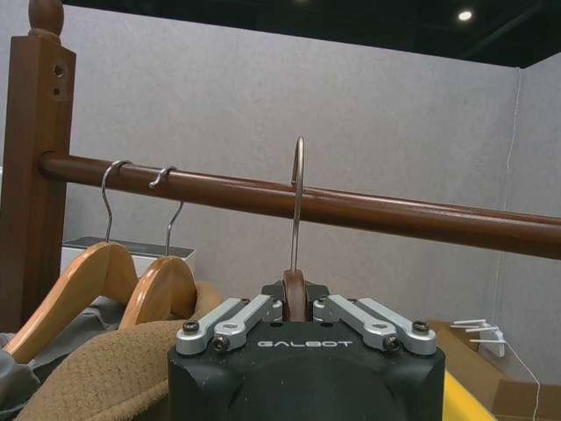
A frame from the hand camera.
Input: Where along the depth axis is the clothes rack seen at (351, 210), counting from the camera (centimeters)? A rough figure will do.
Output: 22 cm.
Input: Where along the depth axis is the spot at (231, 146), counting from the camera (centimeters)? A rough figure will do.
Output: 180 cm.
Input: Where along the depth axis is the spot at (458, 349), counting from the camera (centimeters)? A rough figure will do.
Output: 167 cm.
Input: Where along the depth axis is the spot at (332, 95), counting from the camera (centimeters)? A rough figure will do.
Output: 180 cm.
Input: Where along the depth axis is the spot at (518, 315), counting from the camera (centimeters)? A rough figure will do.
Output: 165 cm.
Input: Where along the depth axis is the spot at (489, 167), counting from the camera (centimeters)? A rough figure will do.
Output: 185 cm.
